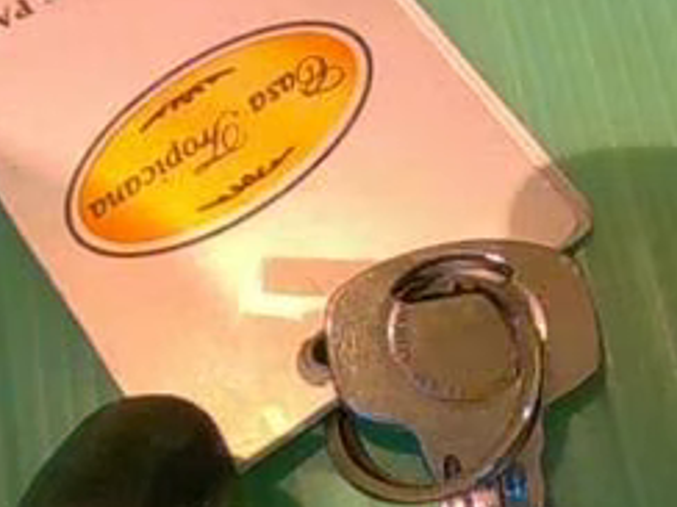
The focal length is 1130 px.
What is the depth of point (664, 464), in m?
0.108
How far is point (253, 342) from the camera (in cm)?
11.2
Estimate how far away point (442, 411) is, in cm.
10.2
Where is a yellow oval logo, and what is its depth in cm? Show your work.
Location: (195, 120)
Opposite edges: (74, 235), (365, 41)
Apparent span = sqrt((365 - 74)^2 + (235 - 41)^2) = 350 px
True span ≈ 3.7 cm
Distance = focal length * true span / apparent span = 1130 * 3.7 / 350 = 11.9 cm
